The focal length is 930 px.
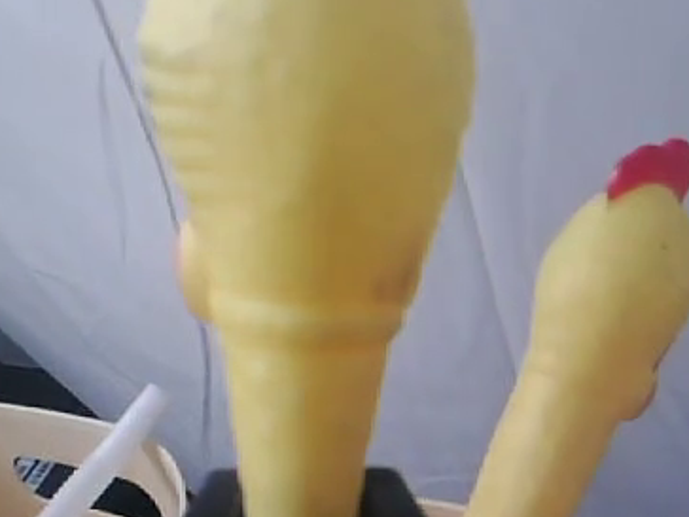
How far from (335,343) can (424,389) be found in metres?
0.364

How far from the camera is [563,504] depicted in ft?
0.741

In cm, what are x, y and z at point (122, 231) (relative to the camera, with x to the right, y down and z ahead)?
(-11.5, -1.4, 48.0)

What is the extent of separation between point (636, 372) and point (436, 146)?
155mm

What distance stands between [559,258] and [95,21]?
0.244 meters

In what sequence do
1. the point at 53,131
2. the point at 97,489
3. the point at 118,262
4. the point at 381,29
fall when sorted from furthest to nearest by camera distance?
the point at 118,262 → the point at 53,131 → the point at 97,489 → the point at 381,29

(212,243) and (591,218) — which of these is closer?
(212,243)

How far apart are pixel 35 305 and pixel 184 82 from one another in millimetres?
536

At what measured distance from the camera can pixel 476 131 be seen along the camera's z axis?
1.158 feet

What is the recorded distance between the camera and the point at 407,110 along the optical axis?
89mm

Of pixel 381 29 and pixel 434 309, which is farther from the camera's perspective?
pixel 434 309

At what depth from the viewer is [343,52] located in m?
0.085

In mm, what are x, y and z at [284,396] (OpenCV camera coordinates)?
(-6, 14, 96)

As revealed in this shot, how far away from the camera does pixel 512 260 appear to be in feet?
1.254

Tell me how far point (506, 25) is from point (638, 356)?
140 mm

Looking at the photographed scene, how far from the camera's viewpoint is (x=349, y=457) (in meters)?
0.099

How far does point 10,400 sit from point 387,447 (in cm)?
55.6

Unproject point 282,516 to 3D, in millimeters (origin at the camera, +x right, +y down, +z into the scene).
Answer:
(-6, 27, 97)

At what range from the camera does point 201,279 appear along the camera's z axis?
0.334 feet

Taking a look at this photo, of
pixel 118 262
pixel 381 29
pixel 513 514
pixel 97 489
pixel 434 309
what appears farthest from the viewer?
pixel 118 262

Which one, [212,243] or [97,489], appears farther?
[97,489]

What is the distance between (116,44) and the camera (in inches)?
15.59

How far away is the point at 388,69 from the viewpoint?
87 mm
